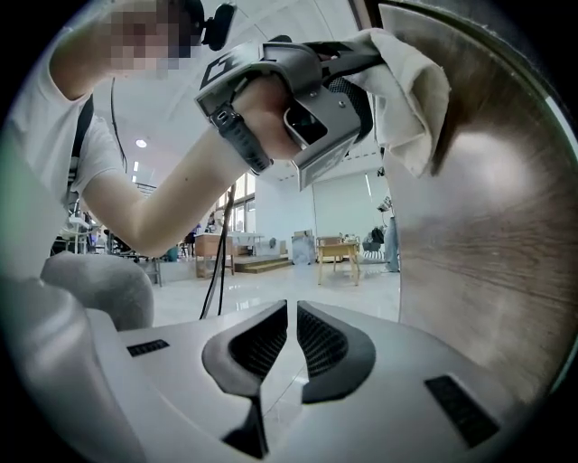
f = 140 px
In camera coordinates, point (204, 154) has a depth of 0.1 metres.
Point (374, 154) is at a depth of 3.5 metres.
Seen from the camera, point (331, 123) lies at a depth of 0.1 metres.
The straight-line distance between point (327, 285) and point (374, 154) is 4.3 metres.
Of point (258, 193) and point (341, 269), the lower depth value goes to point (341, 269).
